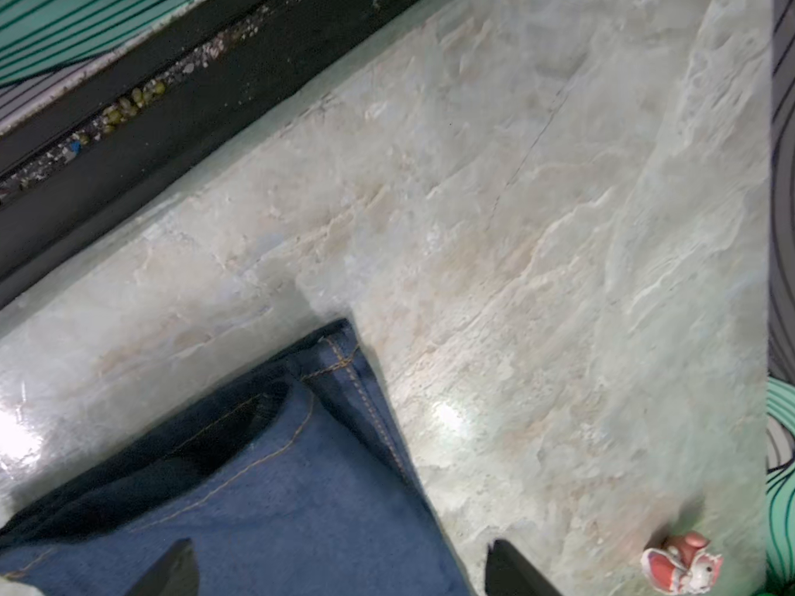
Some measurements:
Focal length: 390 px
<question>Which side of the pink toy is its far side from the gripper, right or left, as the camera sees it?</question>
<answer>right</answer>
<question>In the camera image, does the pink toy fail to be on the gripper's right?</question>
<answer>no</answer>
